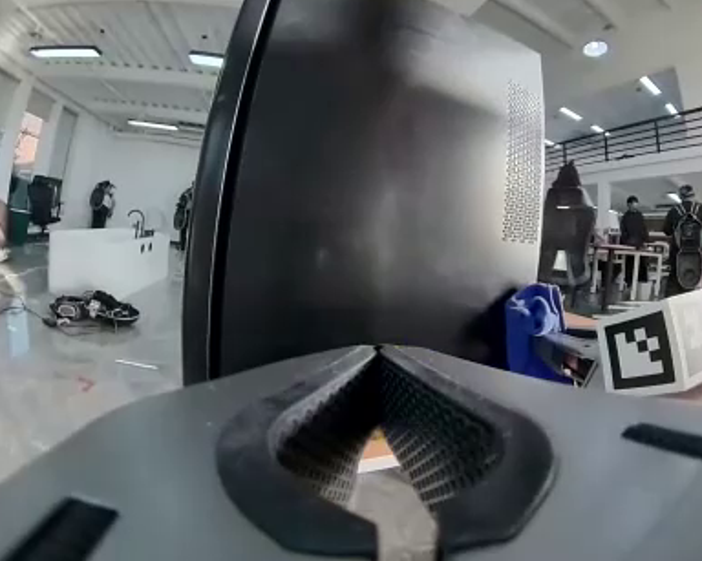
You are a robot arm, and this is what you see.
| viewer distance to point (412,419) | 0.10 meters |
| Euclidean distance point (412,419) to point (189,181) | 5.21 meters |
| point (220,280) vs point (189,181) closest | Point (220,280) |
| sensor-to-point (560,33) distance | 2.09 meters |
